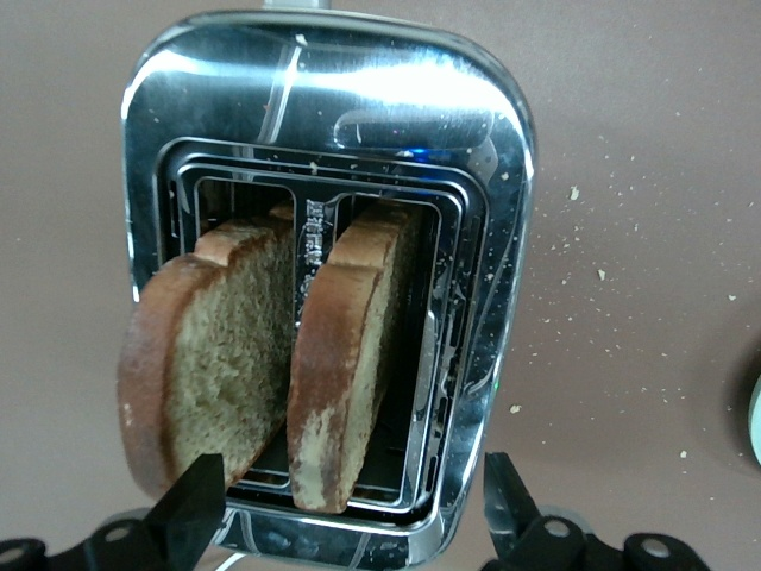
(1) With the toaster at x=326, y=112 as reference, choose right or left: where is the slice at x=205, y=362 in the image?
(A) left
(B) right
Solution: A
(2) In this photo, which way must the toaster at x=326, y=112 travel vertically to reach the slice at x=205, y=362: up or down?
(A) up
(B) down
Solution: B
